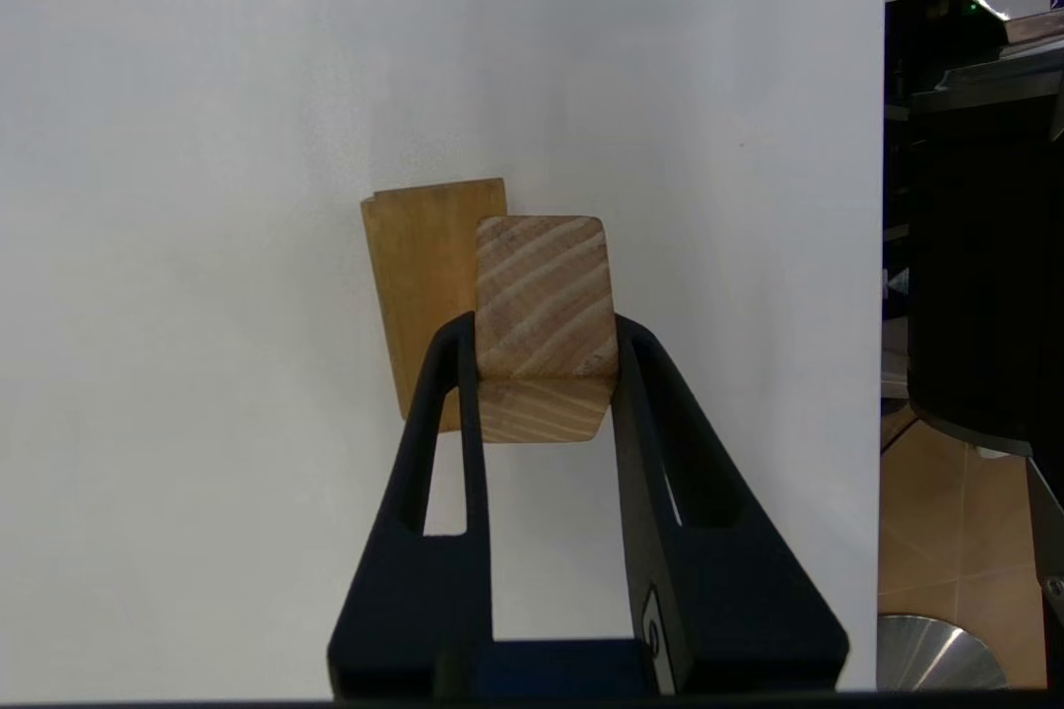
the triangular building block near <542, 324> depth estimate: 11.3 cm
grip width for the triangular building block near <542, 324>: 2.5 cm
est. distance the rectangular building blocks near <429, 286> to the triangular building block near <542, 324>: 5.3 cm
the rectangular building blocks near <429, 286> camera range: 15.7 cm
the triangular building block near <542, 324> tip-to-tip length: 4.6 cm
